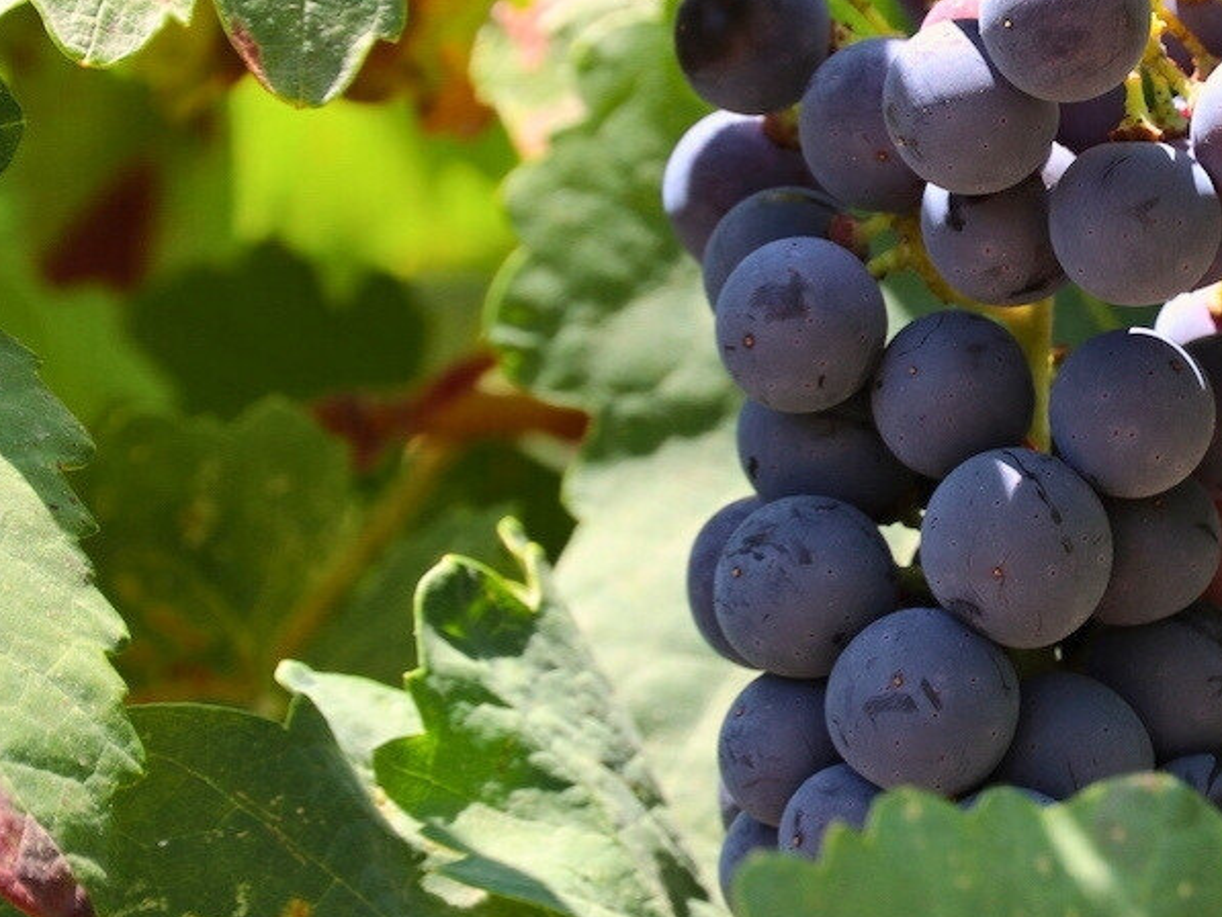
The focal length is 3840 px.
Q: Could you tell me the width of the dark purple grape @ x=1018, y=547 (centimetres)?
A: 1.4 centimetres.
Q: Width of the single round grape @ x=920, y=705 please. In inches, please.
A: 0.5 inches.
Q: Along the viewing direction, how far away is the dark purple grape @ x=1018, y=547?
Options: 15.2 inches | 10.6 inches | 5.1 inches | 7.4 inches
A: 10.6 inches
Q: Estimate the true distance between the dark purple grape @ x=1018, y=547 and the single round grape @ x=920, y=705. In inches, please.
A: 0.5 inches.
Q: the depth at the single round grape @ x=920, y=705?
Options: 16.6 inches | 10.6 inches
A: 10.6 inches
